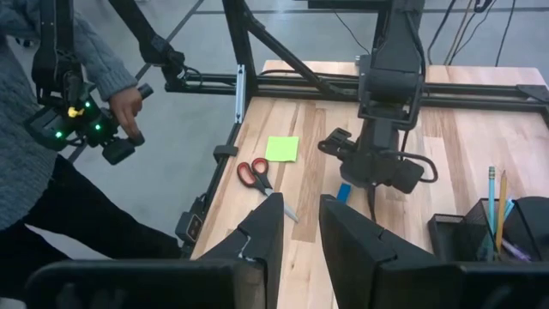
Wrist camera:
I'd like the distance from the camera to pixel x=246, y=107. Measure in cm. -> Close to 78.2 cm.
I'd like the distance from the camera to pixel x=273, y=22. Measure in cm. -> Close to 277.3 cm.
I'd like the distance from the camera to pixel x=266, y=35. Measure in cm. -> Close to 65.9 cm.
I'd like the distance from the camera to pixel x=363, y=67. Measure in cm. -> Close to 80.6 cm.
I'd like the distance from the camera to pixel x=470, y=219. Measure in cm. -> Close to 48.0 cm.
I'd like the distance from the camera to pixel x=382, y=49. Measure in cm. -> Close to 38.6 cm.
